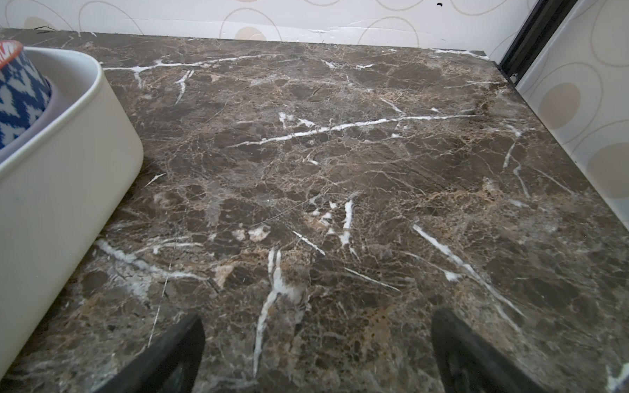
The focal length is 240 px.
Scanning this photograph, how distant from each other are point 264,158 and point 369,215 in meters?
0.11

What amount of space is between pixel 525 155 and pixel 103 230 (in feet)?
1.26

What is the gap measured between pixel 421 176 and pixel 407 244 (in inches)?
2.76

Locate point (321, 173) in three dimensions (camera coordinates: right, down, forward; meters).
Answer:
(0.006, -0.020, 0.218)

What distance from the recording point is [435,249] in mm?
179

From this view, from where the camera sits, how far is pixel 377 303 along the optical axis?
0.518ft

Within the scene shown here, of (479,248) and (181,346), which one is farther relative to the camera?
(479,248)

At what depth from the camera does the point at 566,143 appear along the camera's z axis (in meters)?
0.30

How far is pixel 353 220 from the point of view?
0.627ft

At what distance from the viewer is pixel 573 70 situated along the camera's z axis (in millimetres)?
299

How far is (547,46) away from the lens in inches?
13.00

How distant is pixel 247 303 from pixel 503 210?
0.22 meters

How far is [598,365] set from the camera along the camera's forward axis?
14.0 centimetres

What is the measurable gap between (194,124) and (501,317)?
1.001ft

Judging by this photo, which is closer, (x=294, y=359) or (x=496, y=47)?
(x=294, y=359)

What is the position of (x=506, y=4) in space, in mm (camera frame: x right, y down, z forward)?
(275, -259, 325)

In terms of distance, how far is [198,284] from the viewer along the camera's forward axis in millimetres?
163

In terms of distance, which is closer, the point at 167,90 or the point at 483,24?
the point at 167,90

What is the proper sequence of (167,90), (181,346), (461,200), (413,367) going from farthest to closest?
1. (167,90)
2. (461,200)
3. (413,367)
4. (181,346)

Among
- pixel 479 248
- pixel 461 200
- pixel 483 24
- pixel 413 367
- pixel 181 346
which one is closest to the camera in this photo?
pixel 181 346

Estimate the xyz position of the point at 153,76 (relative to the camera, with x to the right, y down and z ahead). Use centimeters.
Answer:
(-20.6, -14.4, 30.1)

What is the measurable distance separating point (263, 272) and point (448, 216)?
0.15 meters

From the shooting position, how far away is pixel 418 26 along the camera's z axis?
35.0 centimetres
